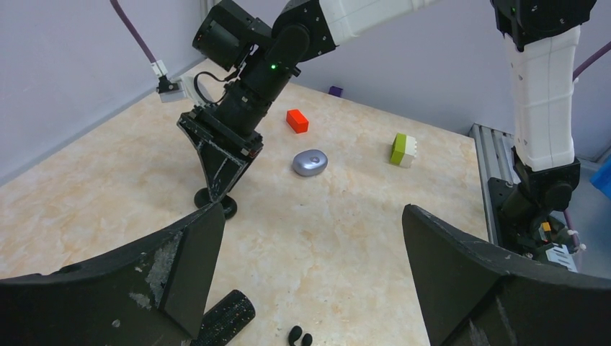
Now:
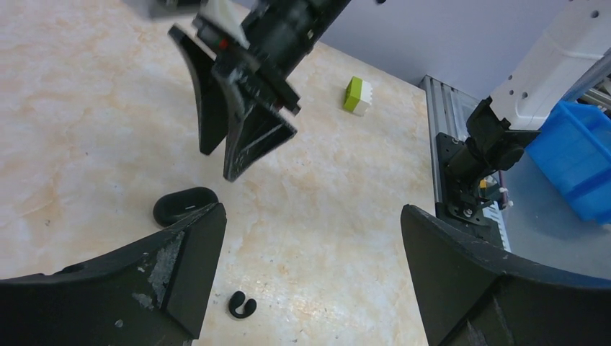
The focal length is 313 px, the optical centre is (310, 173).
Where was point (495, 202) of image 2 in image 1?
[563, 246]
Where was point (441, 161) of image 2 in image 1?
[494, 206]
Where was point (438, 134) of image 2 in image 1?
[490, 179]
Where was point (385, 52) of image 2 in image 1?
[429, 108]
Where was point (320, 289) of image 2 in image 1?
[371, 328]
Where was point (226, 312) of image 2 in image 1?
[286, 344]
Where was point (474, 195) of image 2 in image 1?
[534, 238]
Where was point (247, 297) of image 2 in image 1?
[304, 332]
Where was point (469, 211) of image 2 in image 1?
[529, 255]
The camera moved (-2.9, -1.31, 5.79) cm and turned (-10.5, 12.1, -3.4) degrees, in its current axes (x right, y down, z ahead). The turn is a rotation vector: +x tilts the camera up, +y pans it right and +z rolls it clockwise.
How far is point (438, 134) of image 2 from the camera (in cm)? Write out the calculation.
Match in image 1: (490, 179)
Lens distortion: small
Without the rotation = (490, 179) rotated by (10.5, -12.1, 3.4) degrees = (413, 131)
Disparity in x = 413 − 438 = -25 px
Pixels from centre = 413 − 310 = 103 px
Depth = (focal length × move right − pixels from centre × move ahead) ÷ disparity = (313 × (-2.9) − 103 × 5.79) ÷ (-25) = (-907.7 − 596.37) ÷ (-25) = -1504.07 ÷ (-25) = 60.2 cm
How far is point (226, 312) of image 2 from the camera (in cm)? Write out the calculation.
Match in image 1: (286, 344)
Lens distortion: small
Without the rotation = (286, 344) rotated by (10.5, -12.1, 3.4) degrees = (214, 277)
Disparity in y = 277 − 312 = -35 px
Pixels from centre = 277 − 173 = 104 px
Depth = (focal length × move down − pixels from centre × move ahead) ÷ disparity = (313 × (-1.31) − 104 × 5.79) ÷ (-35) = (-410.03 − 602.16) ÷ (-35) = -1012.19 ÷ (-35) = 28.9 cm
